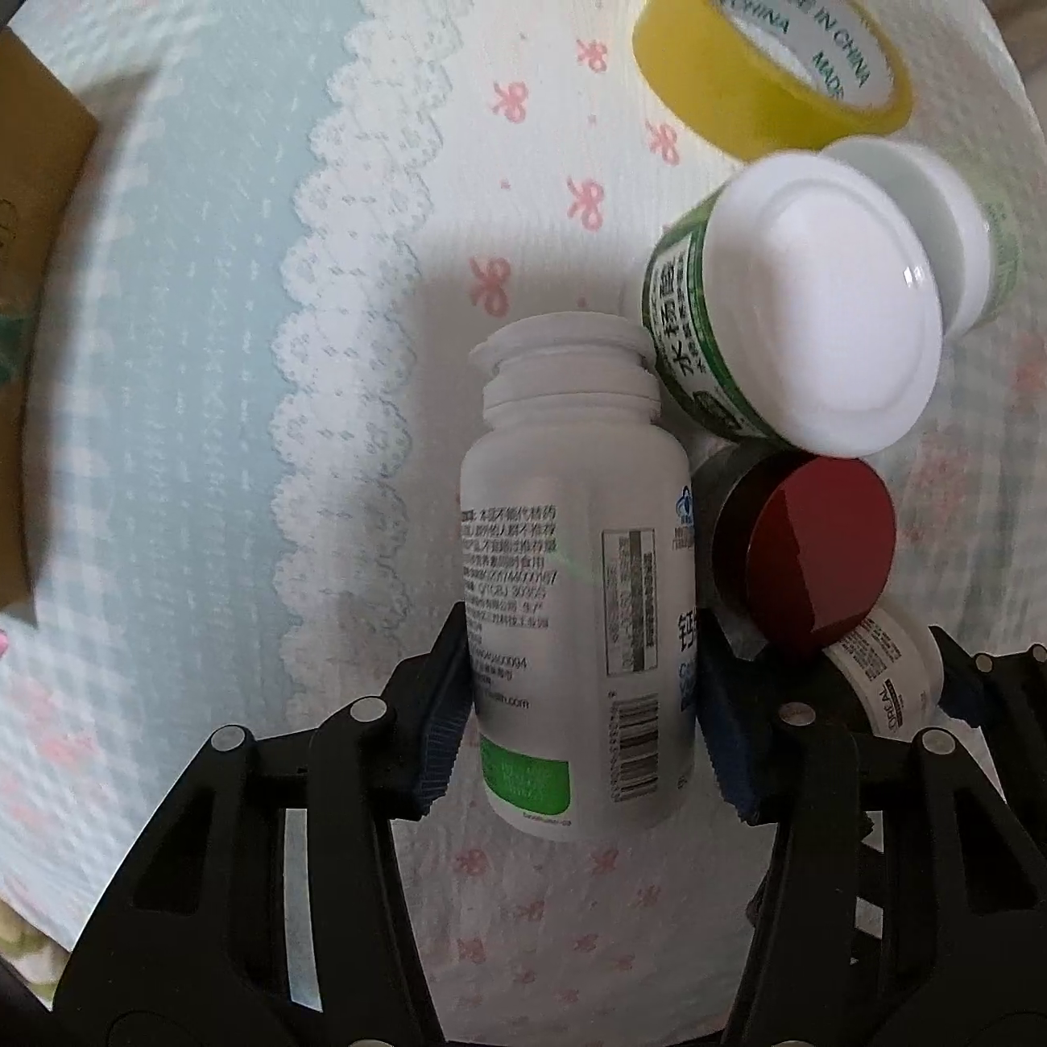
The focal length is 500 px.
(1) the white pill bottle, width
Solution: About 0.046 m across.
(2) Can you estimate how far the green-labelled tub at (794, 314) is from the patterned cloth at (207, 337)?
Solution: Straight line: 0.132 m.
